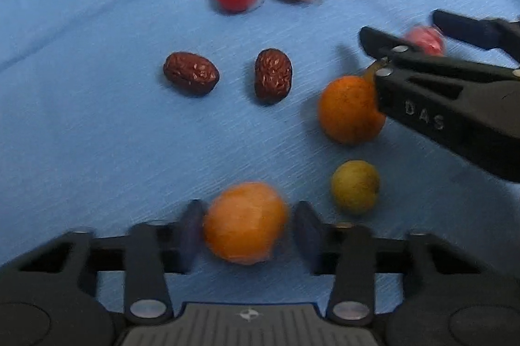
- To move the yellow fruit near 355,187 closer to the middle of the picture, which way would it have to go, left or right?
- left
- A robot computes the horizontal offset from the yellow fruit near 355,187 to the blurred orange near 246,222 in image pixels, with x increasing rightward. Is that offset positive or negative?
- negative
